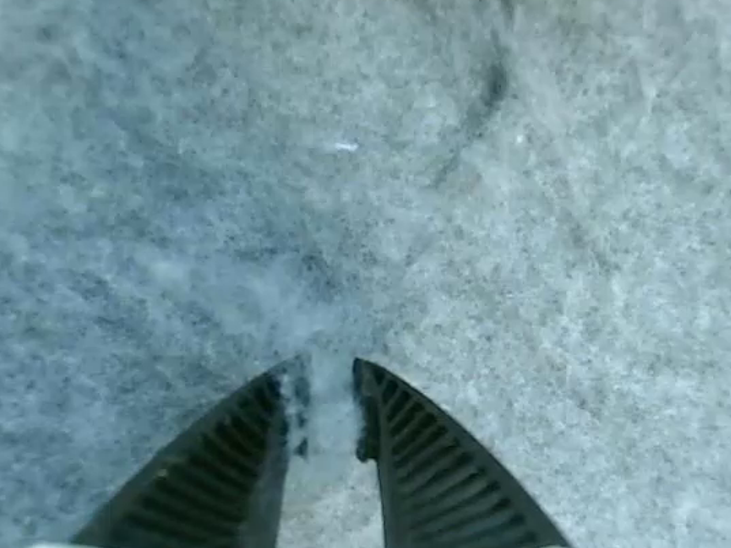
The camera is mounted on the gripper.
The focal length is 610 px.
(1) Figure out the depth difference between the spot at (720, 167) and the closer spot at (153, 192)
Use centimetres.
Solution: 2.0
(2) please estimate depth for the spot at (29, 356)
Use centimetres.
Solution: 12.2
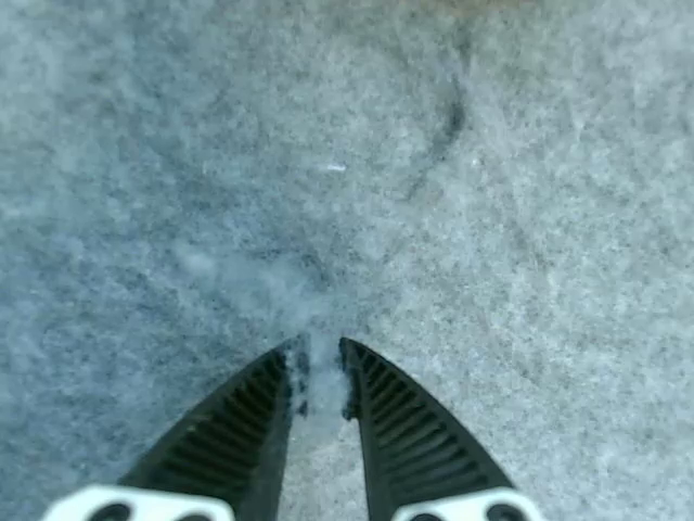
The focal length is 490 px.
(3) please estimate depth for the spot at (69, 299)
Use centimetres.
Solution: 12.1
